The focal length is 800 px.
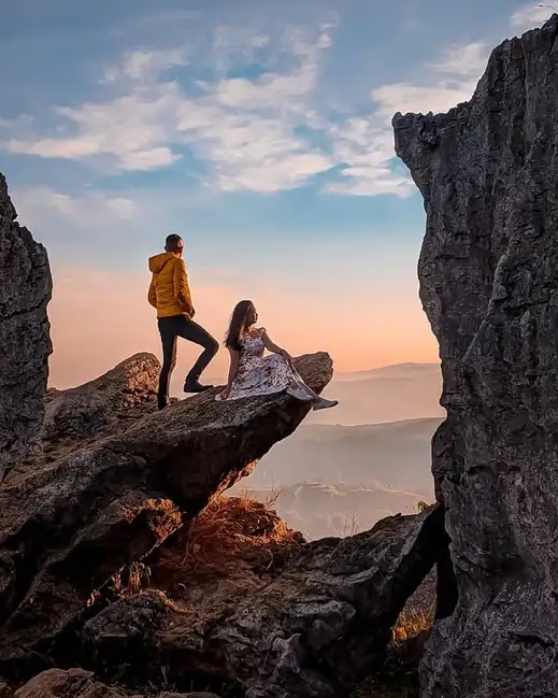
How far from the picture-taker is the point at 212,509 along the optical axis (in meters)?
14.6

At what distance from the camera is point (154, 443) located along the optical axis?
12.8 metres

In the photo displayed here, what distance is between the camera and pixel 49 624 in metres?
11.6

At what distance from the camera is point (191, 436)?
12663 mm

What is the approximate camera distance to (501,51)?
9.71m

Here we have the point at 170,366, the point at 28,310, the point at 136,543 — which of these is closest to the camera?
the point at 28,310

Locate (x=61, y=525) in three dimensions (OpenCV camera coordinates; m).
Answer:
(-3.37, 2.74, 12.24)

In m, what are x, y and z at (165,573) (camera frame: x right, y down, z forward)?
(-1.91, 3.76, 13.31)

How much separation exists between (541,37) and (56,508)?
9214mm

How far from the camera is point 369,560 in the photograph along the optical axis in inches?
434

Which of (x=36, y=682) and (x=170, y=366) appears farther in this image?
(x=170, y=366)

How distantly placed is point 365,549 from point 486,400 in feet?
12.5

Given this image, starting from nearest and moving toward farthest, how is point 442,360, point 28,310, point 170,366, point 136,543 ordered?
point 28,310 < point 442,360 < point 136,543 < point 170,366

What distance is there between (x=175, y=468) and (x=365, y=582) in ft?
12.4

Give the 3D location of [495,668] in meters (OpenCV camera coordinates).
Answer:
(2.09, 3.11, 7.93)

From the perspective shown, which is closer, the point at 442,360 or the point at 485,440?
the point at 485,440

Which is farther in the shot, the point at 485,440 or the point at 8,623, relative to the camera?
the point at 8,623

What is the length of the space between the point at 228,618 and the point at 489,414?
4874 mm

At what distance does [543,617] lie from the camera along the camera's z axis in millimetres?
7779

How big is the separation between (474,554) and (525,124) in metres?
4.76

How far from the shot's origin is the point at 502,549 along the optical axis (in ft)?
27.6

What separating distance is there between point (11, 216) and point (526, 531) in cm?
585

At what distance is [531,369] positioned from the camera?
7960 millimetres
